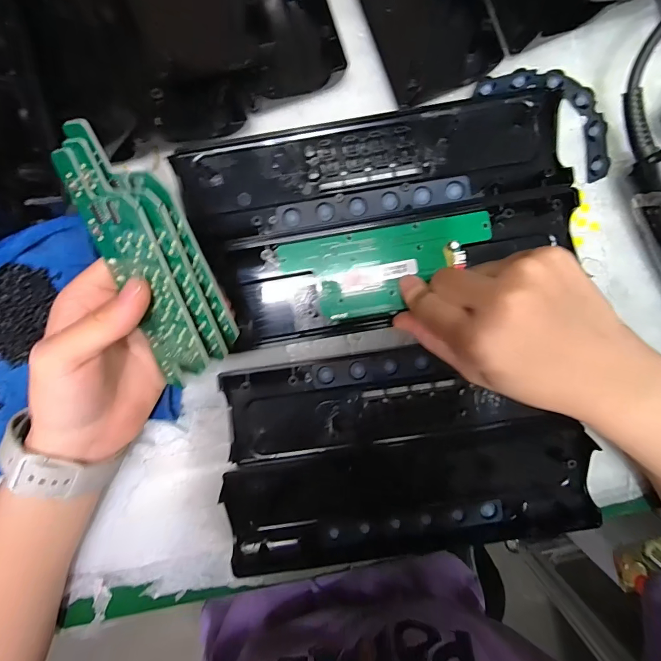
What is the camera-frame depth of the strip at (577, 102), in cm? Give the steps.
Opposite edges: (486, 77), (608, 172)
Real size across the view ≈ 10.0 cm
Size in the image = sqrt((608 - 486)^2 + (172 - 77)^2) = 155 px
Focal length ≈ 380 px
Distance = focal length * real size / size in the image = 380 * 10.0 / 155 = 24.5 cm
